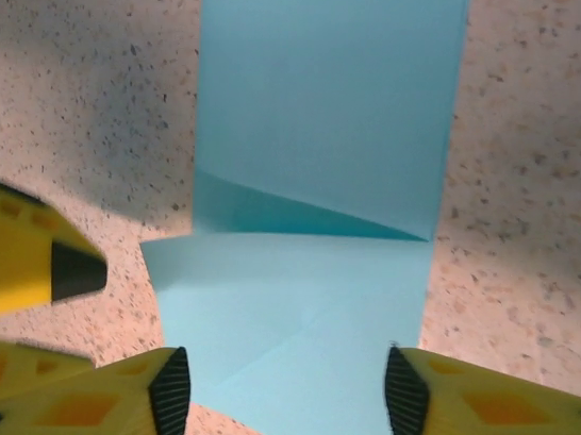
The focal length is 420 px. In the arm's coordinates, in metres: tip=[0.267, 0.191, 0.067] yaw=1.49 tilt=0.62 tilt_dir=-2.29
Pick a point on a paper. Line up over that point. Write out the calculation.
Paper: at (330, 54)
Going straight down, the gripper lands at: (373, 296)
Error right in the picture ≈ -0.016 m
Error up in the picture ≈ 0.084 m
Picture right, in the arm's axes = (cos(yaw), sin(yaw)) = (cos(1.49), sin(1.49)) = (0.081, 0.997)
Picture up, in the arm's axes = (-sin(yaw), cos(yaw)) = (-0.997, 0.081)
Move = error right × picture right + error up × picture up = -0.016 × (0.081, 0.997) + 0.084 × (-0.997, 0.081) = (-0.085, -0.009) m
Goal = tip + move = (0.267, 0.191) + (-0.085, -0.009) = (0.182, 0.182) m
Distance to move = √((-0.085)² + (-0.009)²) = 0.085 m
Lined up already (within 0.02 m)? 0.085 ≥ 0.02, so no
